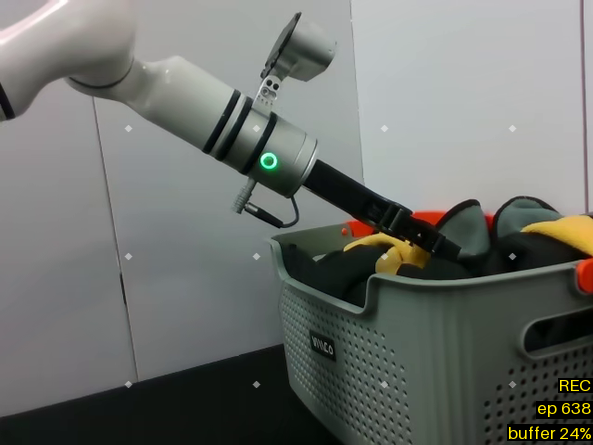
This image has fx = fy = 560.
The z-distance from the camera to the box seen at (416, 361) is 15.9 inches.
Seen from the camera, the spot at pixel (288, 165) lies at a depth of 17.9 inches.
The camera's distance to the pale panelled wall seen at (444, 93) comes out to 28.3 inches.
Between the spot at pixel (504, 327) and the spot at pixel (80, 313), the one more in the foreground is the spot at pixel (504, 327).
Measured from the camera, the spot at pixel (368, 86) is 33.8 inches away.
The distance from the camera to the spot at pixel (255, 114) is 17.6 inches.
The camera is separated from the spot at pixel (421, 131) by 30.1 inches.
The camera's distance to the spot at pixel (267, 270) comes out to 32.6 inches.
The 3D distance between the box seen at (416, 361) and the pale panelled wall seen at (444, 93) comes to 16.7 inches.
